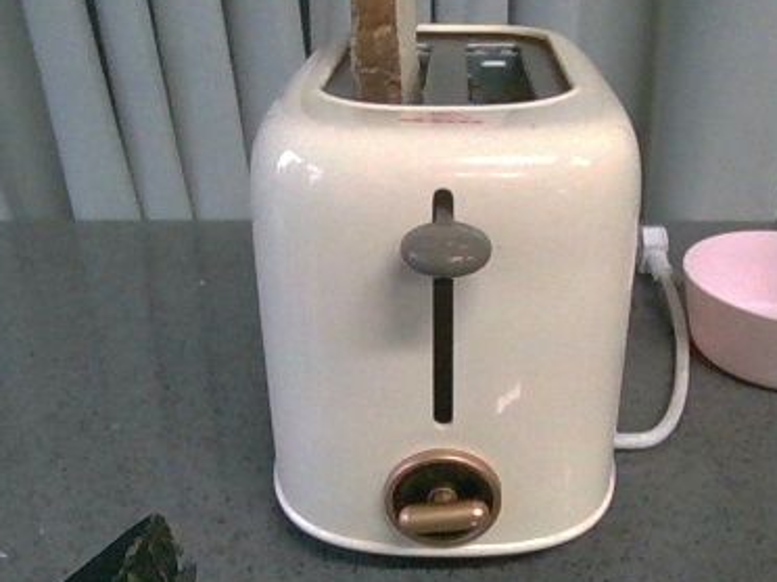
fingers to the toaster forward along the gripper's axis: 0.129m
lateral correction for the toaster: 0.007m to the left
